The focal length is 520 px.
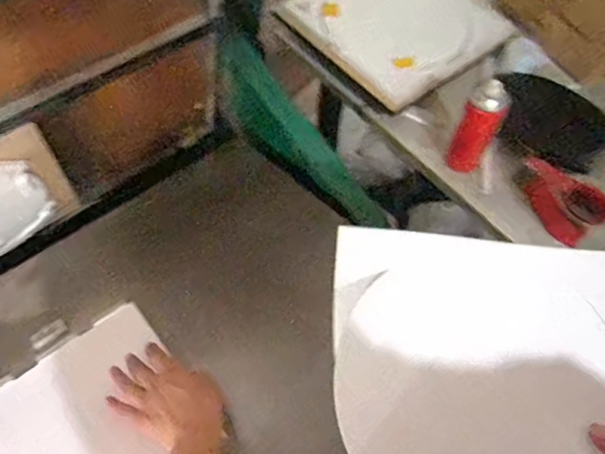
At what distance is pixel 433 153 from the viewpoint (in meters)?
0.972

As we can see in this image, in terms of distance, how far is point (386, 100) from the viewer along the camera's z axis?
3.309 ft

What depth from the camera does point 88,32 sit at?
2.525ft

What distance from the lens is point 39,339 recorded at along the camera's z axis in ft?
2.444

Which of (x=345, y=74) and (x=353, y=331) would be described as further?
(x=345, y=74)

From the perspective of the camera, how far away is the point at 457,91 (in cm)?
105.0

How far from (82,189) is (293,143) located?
1.341 feet

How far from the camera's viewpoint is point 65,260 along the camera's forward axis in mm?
826

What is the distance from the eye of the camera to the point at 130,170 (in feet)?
3.219

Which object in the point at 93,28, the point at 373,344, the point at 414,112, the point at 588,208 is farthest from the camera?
the point at 414,112

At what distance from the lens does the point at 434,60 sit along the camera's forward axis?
3.406 ft

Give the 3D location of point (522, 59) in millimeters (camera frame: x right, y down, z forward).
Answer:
(458, -350, 1102)

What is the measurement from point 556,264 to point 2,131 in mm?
737

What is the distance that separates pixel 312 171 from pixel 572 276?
0.489m

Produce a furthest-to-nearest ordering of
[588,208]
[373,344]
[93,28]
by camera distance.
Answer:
[588,208], [93,28], [373,344]

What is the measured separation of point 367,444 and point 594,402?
197 mm

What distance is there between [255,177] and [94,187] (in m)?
0.319

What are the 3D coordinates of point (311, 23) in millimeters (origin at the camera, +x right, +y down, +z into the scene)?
(17, -413, 1063)

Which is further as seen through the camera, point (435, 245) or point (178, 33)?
point (178, 33)

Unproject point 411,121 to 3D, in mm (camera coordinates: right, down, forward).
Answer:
(208, -202, 1001)

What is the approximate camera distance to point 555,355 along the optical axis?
0.449m

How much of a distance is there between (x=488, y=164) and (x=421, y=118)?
0.156 meters

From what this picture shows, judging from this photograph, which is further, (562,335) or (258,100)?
(258,100)
